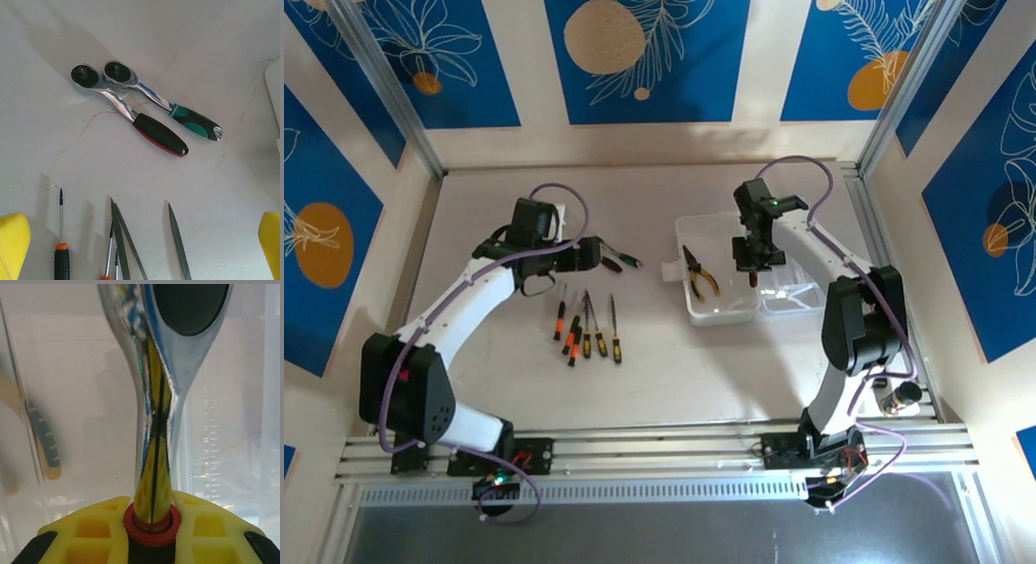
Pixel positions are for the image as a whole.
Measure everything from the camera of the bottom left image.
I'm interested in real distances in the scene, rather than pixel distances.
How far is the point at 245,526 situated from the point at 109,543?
0.039m

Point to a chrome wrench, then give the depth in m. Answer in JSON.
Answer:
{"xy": [156, 430], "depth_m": 0.060}

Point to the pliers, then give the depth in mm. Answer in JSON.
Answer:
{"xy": [43, 444], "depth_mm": 172}

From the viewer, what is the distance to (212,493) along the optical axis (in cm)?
18.4

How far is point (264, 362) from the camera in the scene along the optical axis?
15.9cm

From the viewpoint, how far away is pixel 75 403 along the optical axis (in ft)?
0.543

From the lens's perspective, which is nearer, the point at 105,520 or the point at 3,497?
the point at 105,520

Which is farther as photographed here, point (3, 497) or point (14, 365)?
point (3, 497)

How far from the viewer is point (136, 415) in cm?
16.8

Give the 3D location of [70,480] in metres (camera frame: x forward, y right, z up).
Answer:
(0.180, -0.054, -0.044)

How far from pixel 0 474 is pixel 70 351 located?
0.110 m

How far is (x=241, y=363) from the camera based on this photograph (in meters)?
0.159

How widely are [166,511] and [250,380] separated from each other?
131 millimetres

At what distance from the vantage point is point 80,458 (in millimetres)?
175

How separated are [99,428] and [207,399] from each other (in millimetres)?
82

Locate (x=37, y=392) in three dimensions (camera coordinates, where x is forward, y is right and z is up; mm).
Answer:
(163, -72, 22)

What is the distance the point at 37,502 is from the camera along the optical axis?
184 millimetres

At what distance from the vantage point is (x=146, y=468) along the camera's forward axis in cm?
6.3

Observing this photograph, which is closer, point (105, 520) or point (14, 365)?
point (105, 520)
